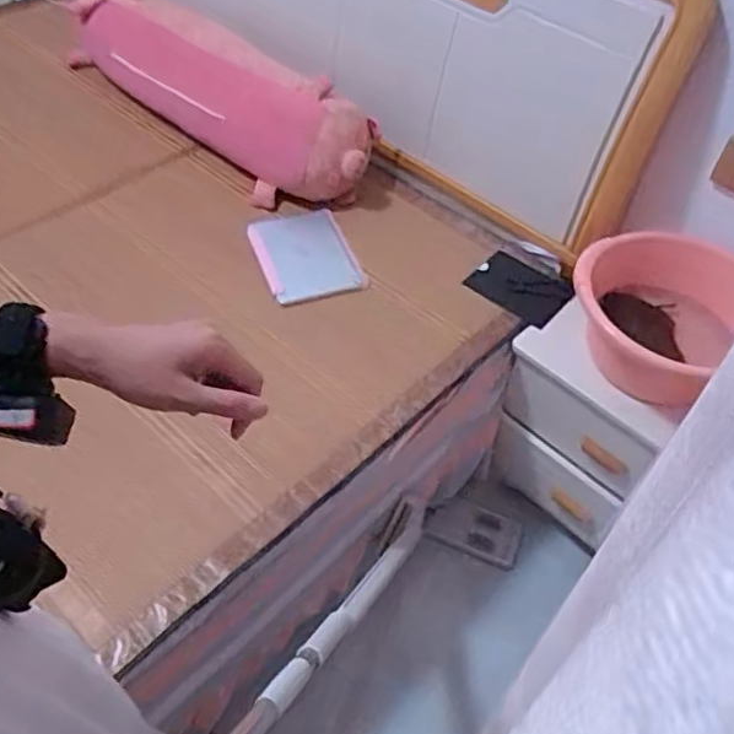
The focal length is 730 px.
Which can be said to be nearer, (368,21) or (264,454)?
(264,454)

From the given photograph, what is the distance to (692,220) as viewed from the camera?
4.477ft

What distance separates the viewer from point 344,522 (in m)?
1.23

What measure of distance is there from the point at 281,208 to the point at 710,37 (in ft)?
2.77

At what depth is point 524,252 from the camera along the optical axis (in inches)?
57.69

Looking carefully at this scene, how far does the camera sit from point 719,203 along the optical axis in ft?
4.27

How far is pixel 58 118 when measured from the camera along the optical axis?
71.36 inches

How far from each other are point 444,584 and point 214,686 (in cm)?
54.4

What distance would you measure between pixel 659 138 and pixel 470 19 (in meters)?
0.42

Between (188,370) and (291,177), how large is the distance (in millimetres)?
1113

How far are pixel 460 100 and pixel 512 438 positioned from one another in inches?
28.92

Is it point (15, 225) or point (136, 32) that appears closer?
point (15, 225)

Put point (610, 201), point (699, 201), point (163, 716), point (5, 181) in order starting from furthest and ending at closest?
point (5, 181), point (610, 201), point (699, 201), point (163, 716)

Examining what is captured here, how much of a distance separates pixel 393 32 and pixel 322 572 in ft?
3.64

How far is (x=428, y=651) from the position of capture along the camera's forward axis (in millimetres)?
1431

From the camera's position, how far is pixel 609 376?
123.6 cm

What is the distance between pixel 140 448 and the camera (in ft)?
3.70

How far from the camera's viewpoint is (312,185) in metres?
1.53

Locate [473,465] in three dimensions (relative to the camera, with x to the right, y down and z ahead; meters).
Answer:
(0.229, 0.213, 1.567)

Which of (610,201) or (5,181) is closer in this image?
(610,201)

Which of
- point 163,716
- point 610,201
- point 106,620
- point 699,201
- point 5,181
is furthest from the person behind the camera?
point 5,181

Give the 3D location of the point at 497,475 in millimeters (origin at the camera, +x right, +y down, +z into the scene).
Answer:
(280, 233, 1554)

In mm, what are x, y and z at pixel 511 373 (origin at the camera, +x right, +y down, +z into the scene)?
(277, 13, 1391)
